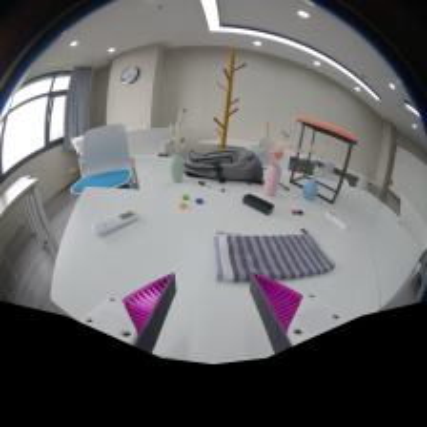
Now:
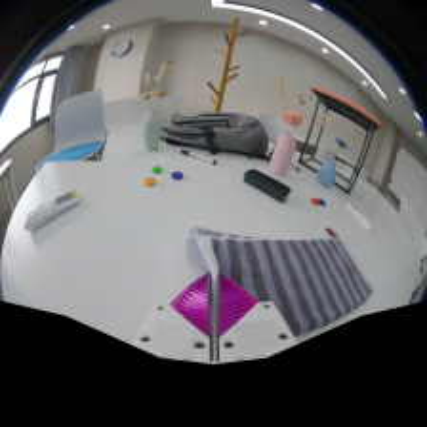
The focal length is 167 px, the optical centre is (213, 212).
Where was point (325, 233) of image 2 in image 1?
[299, 231]
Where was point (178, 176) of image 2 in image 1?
[200, 201]
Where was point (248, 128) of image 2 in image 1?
[247, 161]
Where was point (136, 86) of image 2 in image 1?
[147, 114]
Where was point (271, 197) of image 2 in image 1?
[261, 212]
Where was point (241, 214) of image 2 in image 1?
[240, 223]
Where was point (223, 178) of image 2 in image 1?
[229, 201]
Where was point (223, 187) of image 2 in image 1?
[229, 207]
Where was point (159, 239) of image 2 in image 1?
[195, 236]
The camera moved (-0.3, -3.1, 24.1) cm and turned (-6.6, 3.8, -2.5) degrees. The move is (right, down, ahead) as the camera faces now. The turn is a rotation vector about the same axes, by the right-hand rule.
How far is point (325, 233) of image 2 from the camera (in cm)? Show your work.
Match in image 1: (299, 231)
Lens distortion: too large to triangulate
Depth ≈ 33.5 cm
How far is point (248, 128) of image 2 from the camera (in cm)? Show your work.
Match in image 1: (247, 161)
Lens distortion: too large to triangulate
Depth ≈ 60.9 cm
